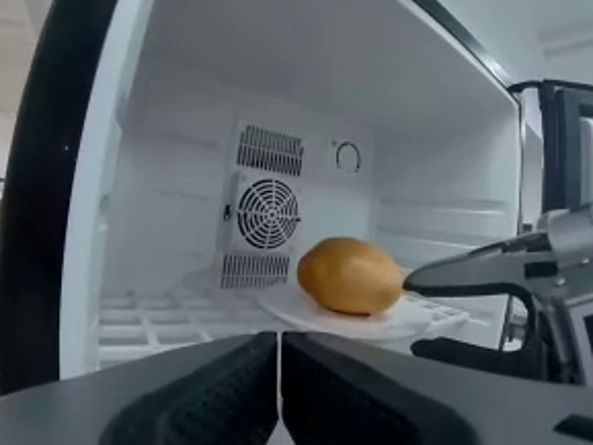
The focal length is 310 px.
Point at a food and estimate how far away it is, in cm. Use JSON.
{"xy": [349, 275], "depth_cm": 24.1}
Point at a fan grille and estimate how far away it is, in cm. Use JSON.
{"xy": [267, 206], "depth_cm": 35.8}
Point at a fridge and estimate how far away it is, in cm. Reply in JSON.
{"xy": [245, 89], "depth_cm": 33.3}
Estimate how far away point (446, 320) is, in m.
0.281
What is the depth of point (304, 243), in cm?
39.0
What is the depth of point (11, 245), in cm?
7.6
